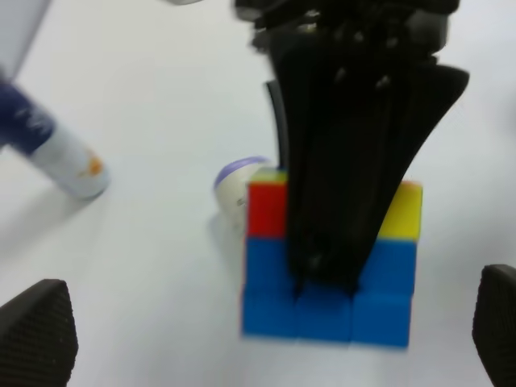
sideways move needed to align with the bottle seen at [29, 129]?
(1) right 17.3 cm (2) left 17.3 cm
2
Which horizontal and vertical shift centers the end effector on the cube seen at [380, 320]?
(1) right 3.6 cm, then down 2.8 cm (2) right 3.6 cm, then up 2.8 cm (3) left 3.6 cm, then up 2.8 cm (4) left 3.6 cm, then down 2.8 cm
1
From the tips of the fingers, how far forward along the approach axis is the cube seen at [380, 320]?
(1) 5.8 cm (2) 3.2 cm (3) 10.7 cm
2
